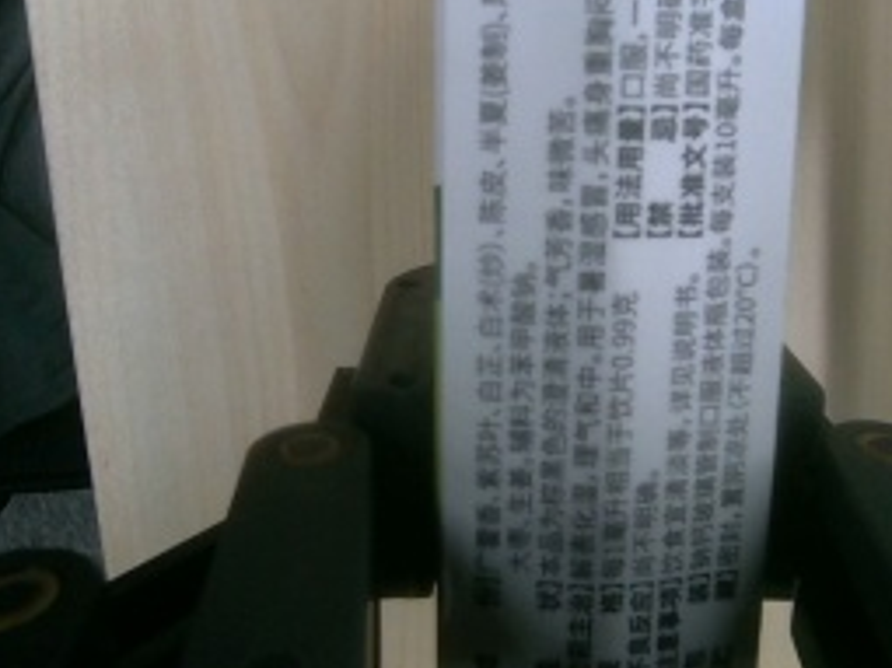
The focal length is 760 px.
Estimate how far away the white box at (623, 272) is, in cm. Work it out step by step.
Real size ≈ 3.1 cm
Edge pixels: (442, 272), (785, 272)
Size in pixels = 785 - 442 = 343 px
Depth = focal length × real size / size in pixels = 760 × 3.1 / 343 = 6.9 cm
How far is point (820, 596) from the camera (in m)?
0.071
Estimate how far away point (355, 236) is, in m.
0.184
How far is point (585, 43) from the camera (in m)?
0.064
